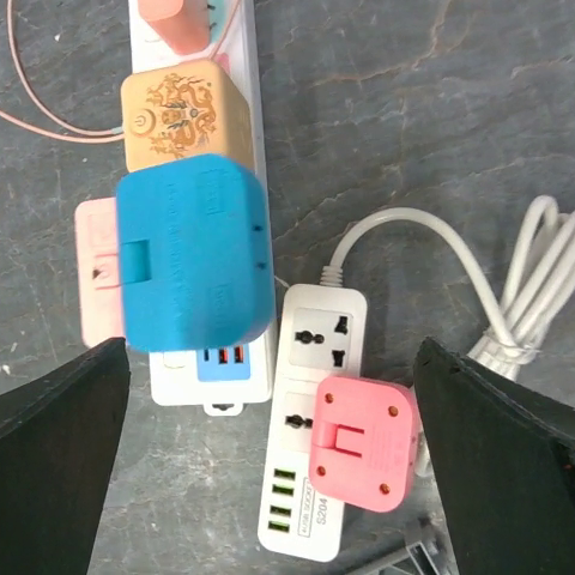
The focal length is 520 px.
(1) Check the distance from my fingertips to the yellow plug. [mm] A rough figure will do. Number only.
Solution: 163
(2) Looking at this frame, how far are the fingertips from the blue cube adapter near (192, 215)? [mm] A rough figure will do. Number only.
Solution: 55
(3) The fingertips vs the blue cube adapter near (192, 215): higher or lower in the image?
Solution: lower
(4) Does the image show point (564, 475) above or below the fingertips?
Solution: below
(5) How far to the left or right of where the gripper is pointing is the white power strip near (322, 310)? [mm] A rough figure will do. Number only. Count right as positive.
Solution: 28
